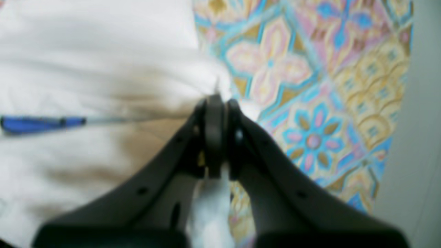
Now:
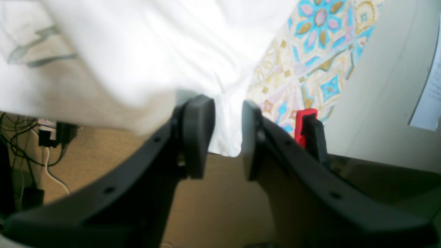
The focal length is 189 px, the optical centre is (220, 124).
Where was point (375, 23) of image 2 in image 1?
[392, 132]
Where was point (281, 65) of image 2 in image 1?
hidden
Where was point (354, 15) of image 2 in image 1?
[359, 131]
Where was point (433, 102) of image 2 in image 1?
out of view
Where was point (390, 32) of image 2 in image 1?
[419, 137]
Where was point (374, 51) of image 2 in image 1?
[402, 160]
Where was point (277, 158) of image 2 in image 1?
on the gripper
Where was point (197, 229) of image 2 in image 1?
out of view
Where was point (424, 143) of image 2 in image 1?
out of view
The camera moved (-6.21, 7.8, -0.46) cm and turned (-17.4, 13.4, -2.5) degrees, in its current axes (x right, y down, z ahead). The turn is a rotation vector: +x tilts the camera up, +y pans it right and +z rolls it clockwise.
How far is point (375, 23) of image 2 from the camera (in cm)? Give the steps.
Same point in image 1: (392, 132)
Lens distortion: small
With the camera's turn undone = (392, 132) rotated by (17.4, -13.4, 2.5) degrees = (328, 82)
Disparity in y = 82 - 23 = 59 px
Pixels from centre = 82 - 124 = -42 px
Depth = (focal length * move down - pixels from centre * move ahead) / disparity = (189 * 7.8 - (-42) * (-0.46)) / 59 = (1474.2 - 19.32) / 59 = 1454.88 / 59 = 24.7 cm
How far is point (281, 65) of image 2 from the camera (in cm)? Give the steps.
Same point in image 1: hidden, so can't triangulate
Depth by eye: about 21.3 cm
